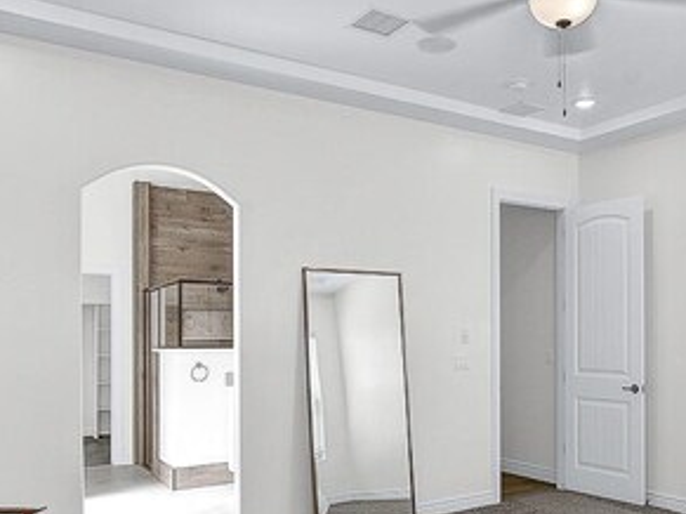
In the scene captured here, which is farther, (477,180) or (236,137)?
(477,180)

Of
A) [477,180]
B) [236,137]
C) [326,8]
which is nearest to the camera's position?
[326,8]

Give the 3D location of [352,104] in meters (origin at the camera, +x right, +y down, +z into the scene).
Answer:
(0.08, -0.96, 4.81)

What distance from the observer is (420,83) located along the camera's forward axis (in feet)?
15.3

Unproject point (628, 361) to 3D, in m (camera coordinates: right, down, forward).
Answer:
(2.08, 0.76, 5.06)

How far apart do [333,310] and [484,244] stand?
4.44 ft

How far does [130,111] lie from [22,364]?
142 cm

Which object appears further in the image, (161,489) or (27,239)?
(161,489)

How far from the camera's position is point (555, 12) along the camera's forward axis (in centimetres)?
277

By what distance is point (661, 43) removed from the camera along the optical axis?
389 centimetres

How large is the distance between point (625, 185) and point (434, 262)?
160 cm

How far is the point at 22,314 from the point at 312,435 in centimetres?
172

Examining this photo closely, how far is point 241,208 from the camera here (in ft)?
14.5

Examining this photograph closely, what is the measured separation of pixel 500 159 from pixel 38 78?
3.07 meters

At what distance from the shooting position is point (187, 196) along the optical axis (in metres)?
7.34

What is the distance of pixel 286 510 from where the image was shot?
4.38 metres

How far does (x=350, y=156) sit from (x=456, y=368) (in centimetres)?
166

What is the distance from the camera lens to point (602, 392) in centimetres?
525

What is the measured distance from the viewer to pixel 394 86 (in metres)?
4.73

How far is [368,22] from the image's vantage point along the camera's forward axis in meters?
3.79

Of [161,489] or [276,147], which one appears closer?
[276,147]

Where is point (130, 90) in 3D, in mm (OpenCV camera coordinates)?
(-1103, -867, 4162)

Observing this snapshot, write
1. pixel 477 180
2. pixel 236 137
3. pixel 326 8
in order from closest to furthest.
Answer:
pixel 326 8 → pixel 236 137 → pixel 477 180
